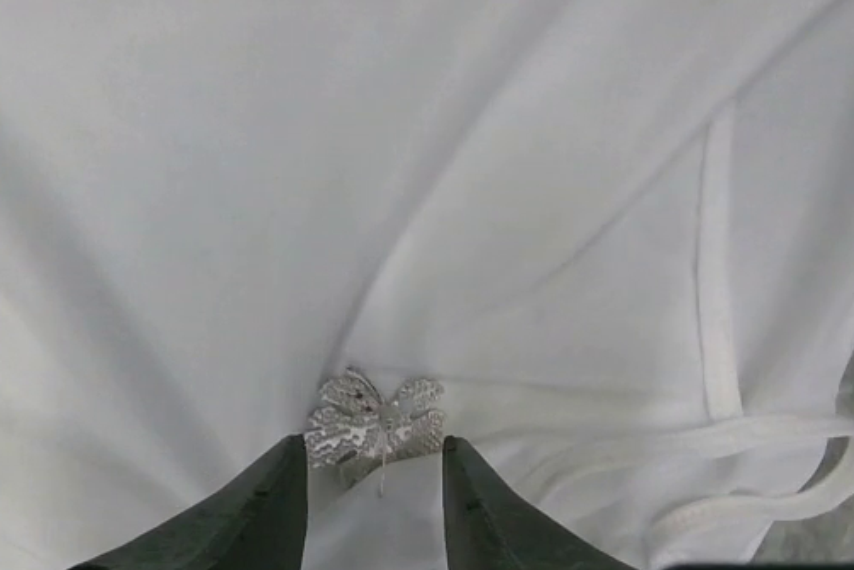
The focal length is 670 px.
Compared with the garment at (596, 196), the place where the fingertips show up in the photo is lower.
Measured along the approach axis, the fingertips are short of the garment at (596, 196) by 5.0 cm.
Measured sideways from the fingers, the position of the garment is 5.2 cm to the right.
